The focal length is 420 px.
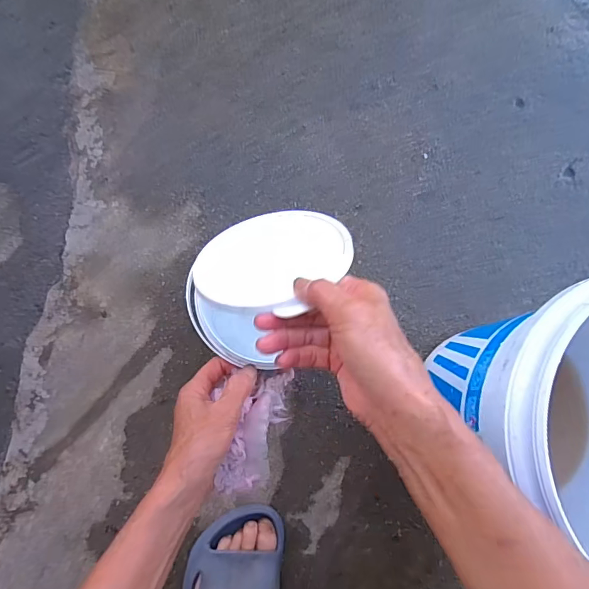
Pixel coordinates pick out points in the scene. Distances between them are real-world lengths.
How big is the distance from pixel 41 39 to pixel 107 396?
0.50m

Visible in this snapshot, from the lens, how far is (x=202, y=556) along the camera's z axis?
0.46 metres

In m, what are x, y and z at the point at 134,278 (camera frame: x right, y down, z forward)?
(-0.209, -0.021, 0.537)

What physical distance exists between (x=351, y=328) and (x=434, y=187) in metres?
0.42

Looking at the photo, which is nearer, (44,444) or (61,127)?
(44,444)

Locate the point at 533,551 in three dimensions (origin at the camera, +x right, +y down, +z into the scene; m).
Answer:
(0.126, 0.136, 0.222)

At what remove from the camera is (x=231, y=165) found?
1.902 feet

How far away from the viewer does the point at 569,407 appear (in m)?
0.54

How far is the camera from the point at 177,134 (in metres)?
0.58

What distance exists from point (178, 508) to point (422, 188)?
1.667 ft

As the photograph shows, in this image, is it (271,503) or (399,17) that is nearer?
(271,503)

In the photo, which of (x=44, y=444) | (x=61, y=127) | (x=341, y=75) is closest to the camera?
(x=44, y=444)

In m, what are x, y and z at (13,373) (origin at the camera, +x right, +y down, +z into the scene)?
(-0.346, 0.097, 0.497)

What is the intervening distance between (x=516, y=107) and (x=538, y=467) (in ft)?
1.82

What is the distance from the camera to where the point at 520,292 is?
1.951 ft

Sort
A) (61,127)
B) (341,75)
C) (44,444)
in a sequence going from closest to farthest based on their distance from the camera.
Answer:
1. (44,444)
2. (61,127)
3. (341,75)

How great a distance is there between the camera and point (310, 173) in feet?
1.95

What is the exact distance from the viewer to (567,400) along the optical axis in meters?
0.54

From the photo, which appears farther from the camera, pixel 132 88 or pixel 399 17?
pixel 399 17

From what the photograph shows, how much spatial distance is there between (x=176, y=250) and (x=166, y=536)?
346 millimetres

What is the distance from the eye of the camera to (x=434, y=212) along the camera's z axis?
1.980 ft

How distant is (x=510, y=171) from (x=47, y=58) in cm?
67.2

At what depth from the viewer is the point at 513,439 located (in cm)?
31.0
